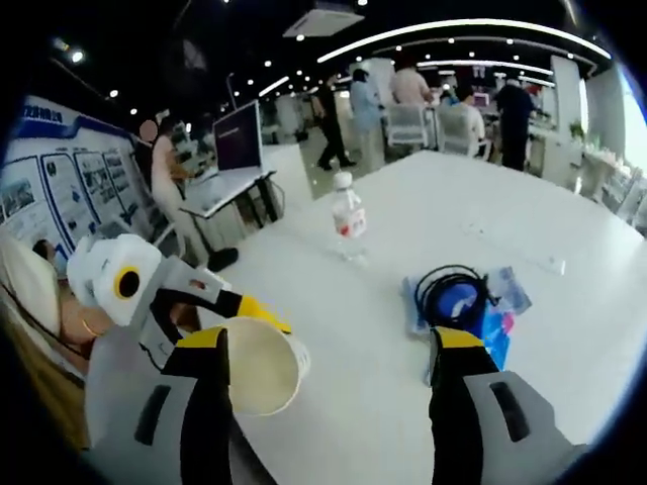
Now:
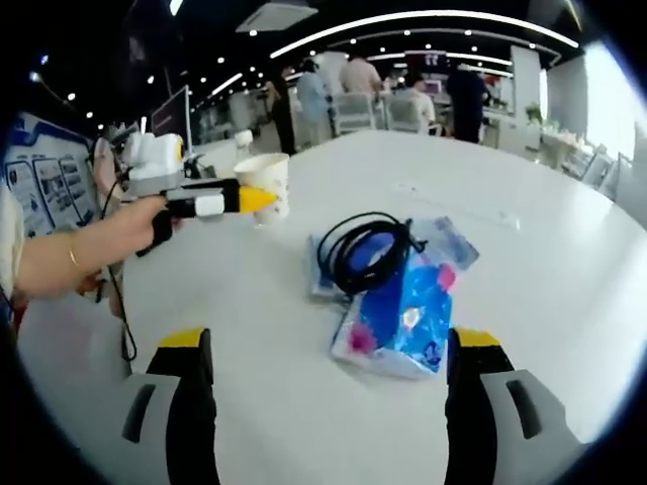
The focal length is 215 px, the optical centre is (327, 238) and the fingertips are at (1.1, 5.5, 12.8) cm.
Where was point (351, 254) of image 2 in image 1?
[439, 298]
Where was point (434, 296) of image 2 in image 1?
[498, 337]
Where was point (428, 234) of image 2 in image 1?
[495, 283]
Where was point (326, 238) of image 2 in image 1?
[420, 284]
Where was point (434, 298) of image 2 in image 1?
[498, 339]
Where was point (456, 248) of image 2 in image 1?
[515, 296]
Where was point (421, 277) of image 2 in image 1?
[491, 323]
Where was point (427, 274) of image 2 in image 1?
[495, 320]
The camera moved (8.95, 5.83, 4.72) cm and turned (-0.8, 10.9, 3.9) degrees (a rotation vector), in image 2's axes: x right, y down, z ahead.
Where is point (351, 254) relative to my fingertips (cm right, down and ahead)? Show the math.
Match in image 1: (439, 298)
Lens distortion: too large to triangulate
Estimated depth: about 27.1 cm
Right of the camera = (x - centre x) * depth / focal length = (351 - 327) * 27.1 / 215 = 3.0 cm
Down from the camera = (y - centre y) * depth / focal length = (254 - 238) * 27.1 / 215 = 2.0 cm
From the fingertips = (right, down, depth) - fingertips = (3.0, 2.0, 27.1) - (1.1, 5.5, 12.8) = (1.9, -3.5, 14.3) cm
Between the fingers? no
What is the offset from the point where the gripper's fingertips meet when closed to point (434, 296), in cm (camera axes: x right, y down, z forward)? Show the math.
Match in image 1: (498, 337)
Lens distortion: too large to triangulate
Estimated depth: about 19.3 cm
Right of the camera: about 10.8 cm
Down from the camera: about 5.9 cm
From the fingertips = (right, down, depth) - fingertips = (10.8, 5.9, 19.3) - (1.1, 5.5, 12.8) = (9.7, 0.4, 6.5) cm
Between the fingers? no
